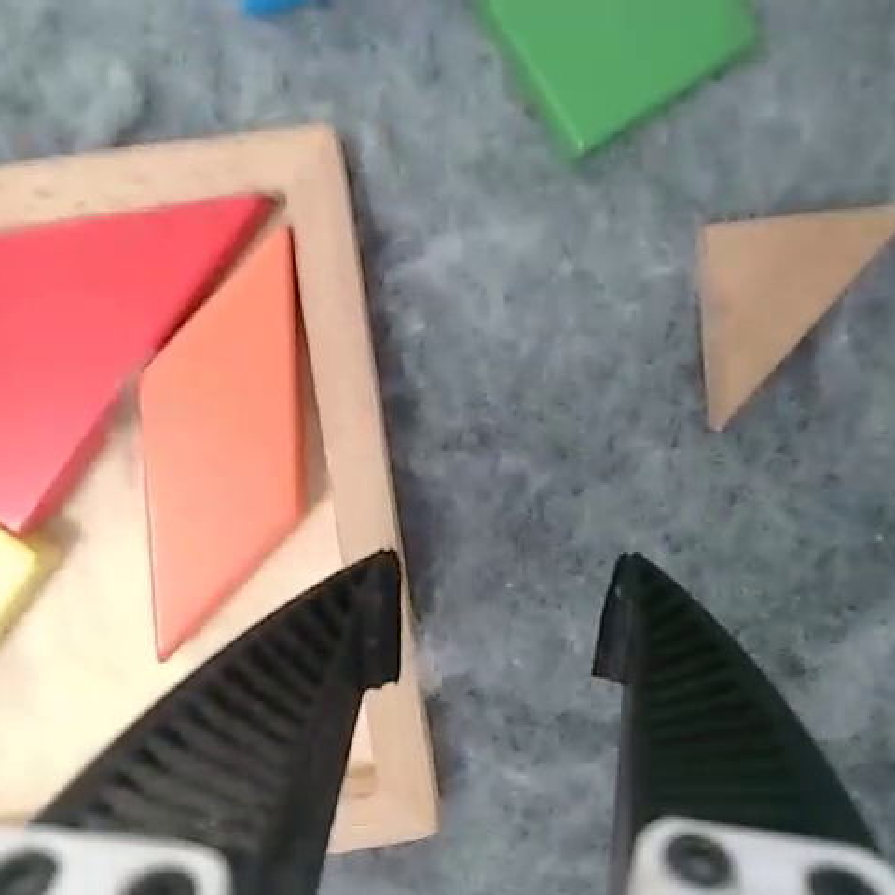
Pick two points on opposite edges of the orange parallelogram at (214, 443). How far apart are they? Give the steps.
Physical size ≈ 2.8 cm
Edge pixels: (140, 446), (304, 441)
Apparent size = √((304 - 140)² + (446 - 441)²) = 164 px
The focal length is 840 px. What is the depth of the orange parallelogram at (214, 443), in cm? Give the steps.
Depth = focal length · physical size / apparent size = 840 · 2.8 / 164 = 14.3 cm
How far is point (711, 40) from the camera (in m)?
0.139
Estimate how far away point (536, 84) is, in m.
0.140
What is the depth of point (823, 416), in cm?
15.2
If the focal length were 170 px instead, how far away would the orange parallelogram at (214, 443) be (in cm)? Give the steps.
Depth = focal length · physical size / apparent size = 170 · 2.8 / 164 = 2.9 cm
